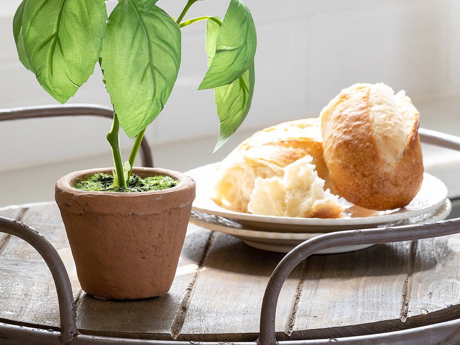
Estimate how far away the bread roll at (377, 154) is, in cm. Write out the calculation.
Endpoints: (376, 83), (376, 209)
Actual span ~ 9.3 cm
Apparent span = 209 - 83 = 126 px
Focal length ~ 2530 px
Depth = focal length * actual span / apparent span = 2530 * 9.3 / 126 = 186.7 cm
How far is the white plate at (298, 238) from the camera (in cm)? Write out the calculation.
Endpoints: (190, 222), (451, 210)
Actual span ~ 19.4 cm
Apparent span = sqrt((451 - 190)**2 + (222 - 210)**2) = 261 px
Depth = focal length * actual span / apparent span = 2530 * 19.4 / 261 = 188.1 cm
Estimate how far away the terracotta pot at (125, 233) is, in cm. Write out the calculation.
Endpoints: (55, 198), (195, 198)
Actual span ~ 9.8 cm
Apparent span = 195 - 55 = 140 px
Depth = focal length * actual span / apparent span = 2530 * 9.8 / 140 = 177.1 cm
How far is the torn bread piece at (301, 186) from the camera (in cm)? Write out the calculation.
Endpoints: (247, 206), (344, 209)
Actual span ~ 7.1 cm
Apparent span = sqrt((344 - 247)**2 + (209 - 206)**2) = 97 px
Depth = focal length * actual span / apparent span = 2530 * 7.1 / 97 = 185.2 cm
